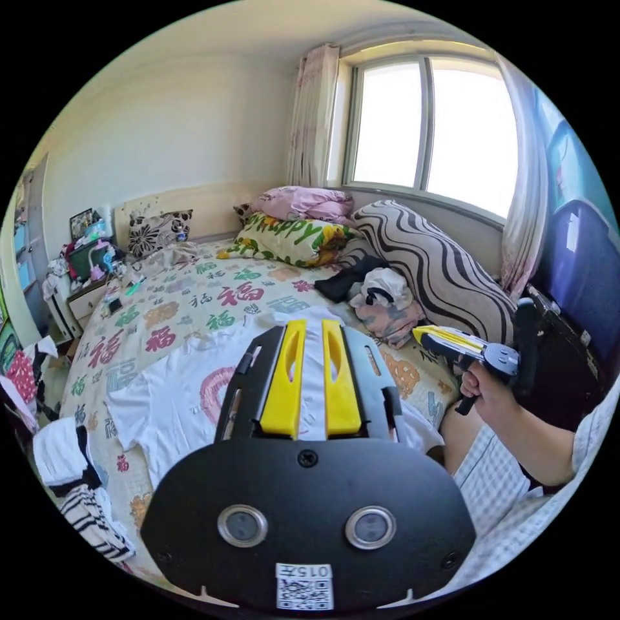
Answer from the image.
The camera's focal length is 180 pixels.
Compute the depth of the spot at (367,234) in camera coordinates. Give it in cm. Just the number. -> 112.1
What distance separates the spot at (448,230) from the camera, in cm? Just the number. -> 105.6
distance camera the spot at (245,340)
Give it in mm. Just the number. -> 715
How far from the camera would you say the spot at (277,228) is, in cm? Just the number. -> 151.9
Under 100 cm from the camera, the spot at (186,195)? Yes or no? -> no
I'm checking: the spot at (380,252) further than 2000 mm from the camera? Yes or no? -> no
